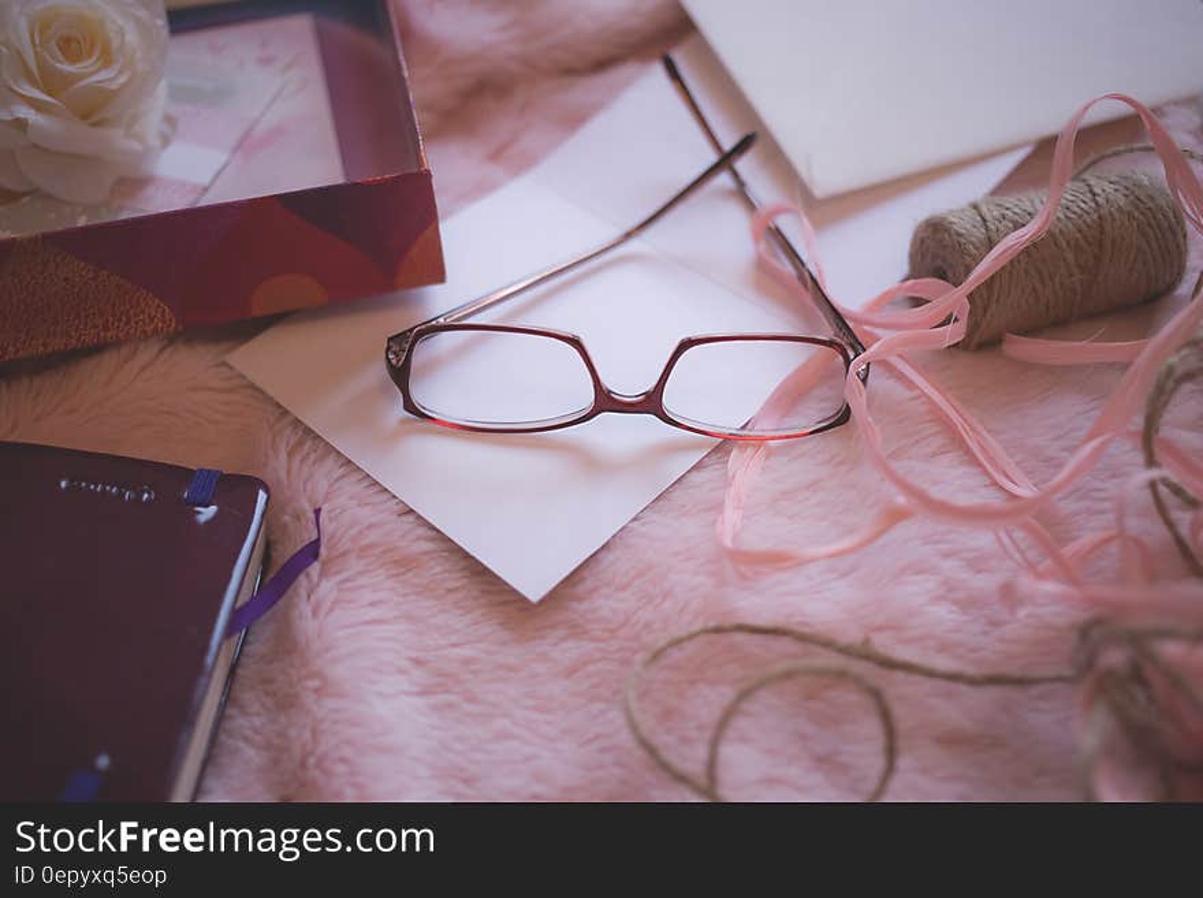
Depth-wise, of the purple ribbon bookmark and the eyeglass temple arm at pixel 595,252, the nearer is the purple ribbon bookmark.
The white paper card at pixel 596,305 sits 36 cm from the camera.
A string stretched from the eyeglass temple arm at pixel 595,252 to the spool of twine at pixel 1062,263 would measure 14 cm.
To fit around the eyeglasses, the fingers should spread 13 cm.
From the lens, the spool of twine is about 33 cm away.
